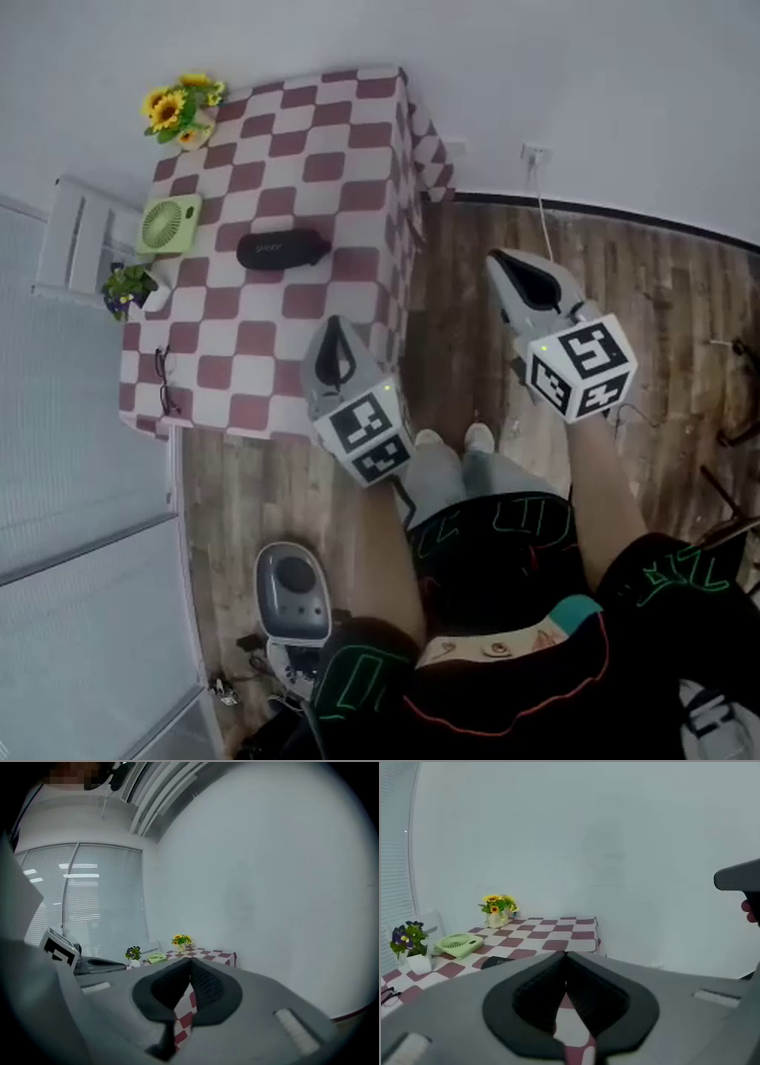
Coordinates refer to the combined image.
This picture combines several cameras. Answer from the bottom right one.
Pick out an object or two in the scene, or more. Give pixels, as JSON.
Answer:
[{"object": "case", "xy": [495, 963]}]

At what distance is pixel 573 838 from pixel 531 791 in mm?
359

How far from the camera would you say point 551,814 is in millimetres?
605

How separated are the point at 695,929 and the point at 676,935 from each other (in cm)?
12.5

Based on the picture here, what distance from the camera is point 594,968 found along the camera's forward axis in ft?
0.282

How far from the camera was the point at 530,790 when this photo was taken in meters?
0.575

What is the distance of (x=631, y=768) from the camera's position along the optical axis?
0.472 metres

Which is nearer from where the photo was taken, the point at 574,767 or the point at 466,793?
the point at 574,767

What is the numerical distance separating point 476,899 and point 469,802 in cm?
64.1

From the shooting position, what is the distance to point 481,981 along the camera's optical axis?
6.8 cm

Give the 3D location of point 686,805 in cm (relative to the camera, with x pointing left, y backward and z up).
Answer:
(-60.8, -49.3, 51.9)

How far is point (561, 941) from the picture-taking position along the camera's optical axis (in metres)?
0.519

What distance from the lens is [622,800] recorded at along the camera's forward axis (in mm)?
540

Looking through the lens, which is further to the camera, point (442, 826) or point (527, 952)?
point (442, 826)

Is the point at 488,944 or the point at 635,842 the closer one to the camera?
the point at 488,944

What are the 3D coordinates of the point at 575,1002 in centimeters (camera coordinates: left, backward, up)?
(-0.4, -10.6, -6.9)

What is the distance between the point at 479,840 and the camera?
2.281ft

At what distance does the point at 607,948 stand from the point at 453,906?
1047 millimetres
